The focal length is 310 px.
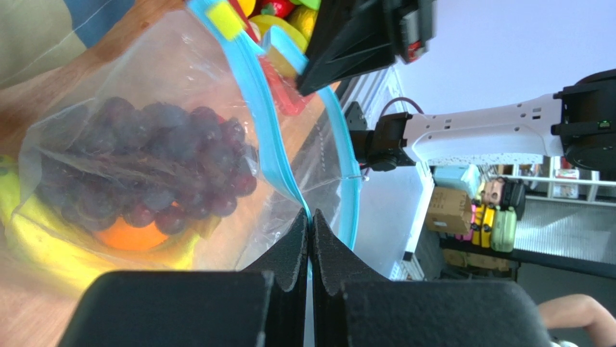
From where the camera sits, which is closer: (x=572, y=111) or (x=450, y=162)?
(x=572, y=111)

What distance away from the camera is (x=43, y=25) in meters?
0.191

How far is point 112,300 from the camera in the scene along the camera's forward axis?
3.2cm

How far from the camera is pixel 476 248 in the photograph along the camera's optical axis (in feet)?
12.562

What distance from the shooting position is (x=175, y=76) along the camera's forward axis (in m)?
0.288

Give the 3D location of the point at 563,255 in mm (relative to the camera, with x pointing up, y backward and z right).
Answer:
(-900, -3518, 2858)

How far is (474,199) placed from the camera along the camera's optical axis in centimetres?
373.9

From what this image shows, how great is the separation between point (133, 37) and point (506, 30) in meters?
0.658

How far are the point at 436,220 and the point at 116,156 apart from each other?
3.684 metres

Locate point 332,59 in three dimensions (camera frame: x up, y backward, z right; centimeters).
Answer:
(9.0, -24.0, 1.6)

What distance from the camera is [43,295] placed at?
257 mm

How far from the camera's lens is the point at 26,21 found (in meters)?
0.177

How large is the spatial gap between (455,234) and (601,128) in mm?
3943

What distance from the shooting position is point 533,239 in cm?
373.2

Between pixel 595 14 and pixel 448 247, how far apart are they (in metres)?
3.853

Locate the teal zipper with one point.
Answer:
(269, 137)

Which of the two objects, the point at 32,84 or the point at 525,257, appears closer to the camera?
the point at 32,84

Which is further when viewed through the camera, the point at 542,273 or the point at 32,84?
the point at 542,273
